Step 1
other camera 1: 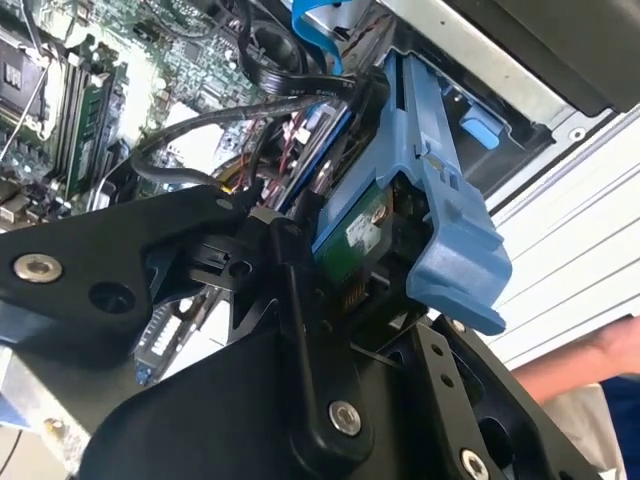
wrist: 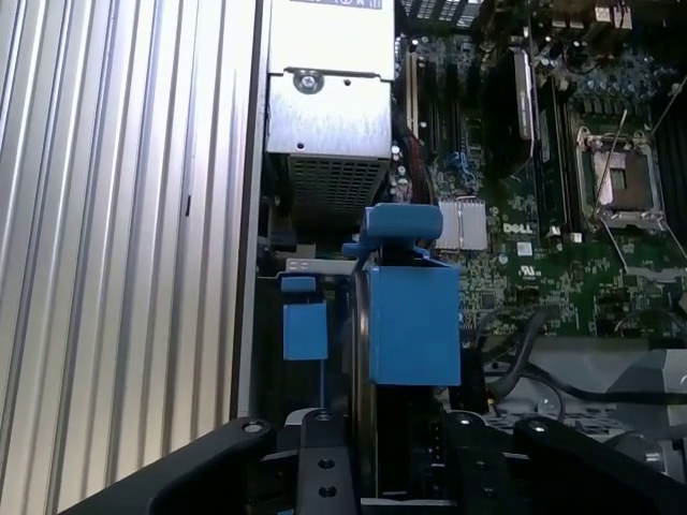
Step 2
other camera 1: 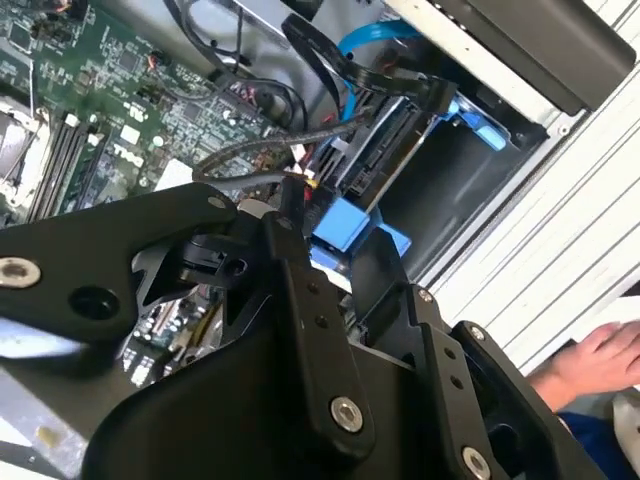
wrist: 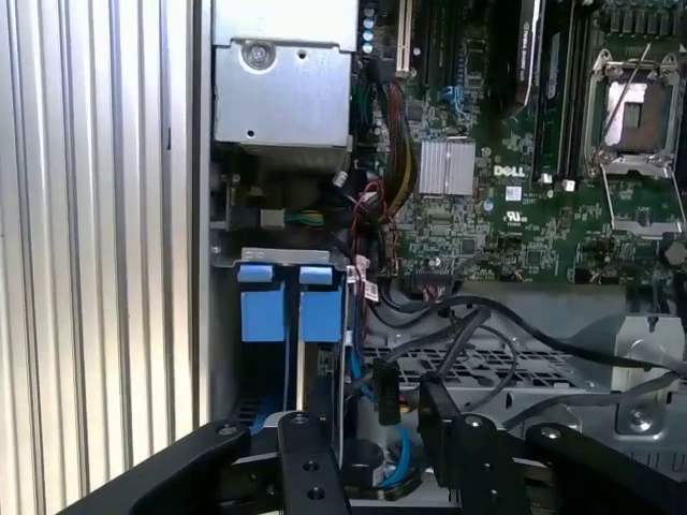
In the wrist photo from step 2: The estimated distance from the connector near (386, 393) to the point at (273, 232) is 13.9 centimeters.
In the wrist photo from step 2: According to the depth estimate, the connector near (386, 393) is 16.7 centimeters from the camera.
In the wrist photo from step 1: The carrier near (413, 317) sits 11.0 centimeters from the camera.
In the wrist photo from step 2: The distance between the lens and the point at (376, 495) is 23.0 centimeters.
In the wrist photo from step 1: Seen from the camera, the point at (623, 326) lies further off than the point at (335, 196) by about 10.1 centimeters.
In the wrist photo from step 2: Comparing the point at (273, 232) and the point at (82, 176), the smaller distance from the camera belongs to the point at (273, 232).
